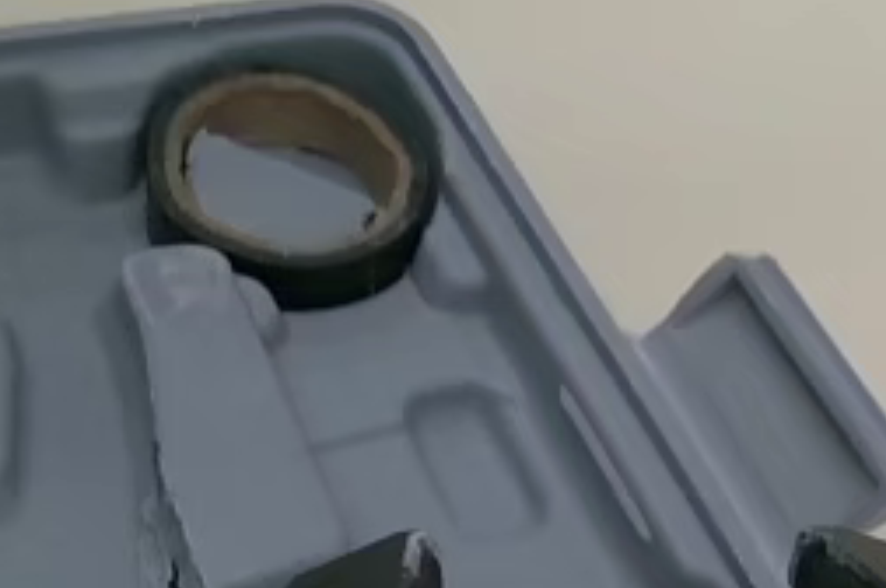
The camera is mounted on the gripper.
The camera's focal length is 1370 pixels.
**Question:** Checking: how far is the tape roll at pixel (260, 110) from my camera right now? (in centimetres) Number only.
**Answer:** 20.6

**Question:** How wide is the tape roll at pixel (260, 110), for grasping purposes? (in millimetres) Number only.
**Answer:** 42

